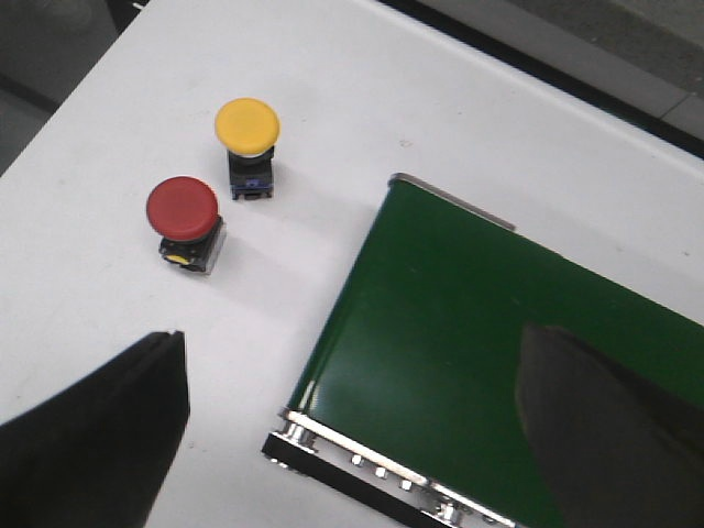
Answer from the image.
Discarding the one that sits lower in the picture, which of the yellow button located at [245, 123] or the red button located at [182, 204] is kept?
the yellow button
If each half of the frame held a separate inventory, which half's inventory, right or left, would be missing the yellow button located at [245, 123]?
right
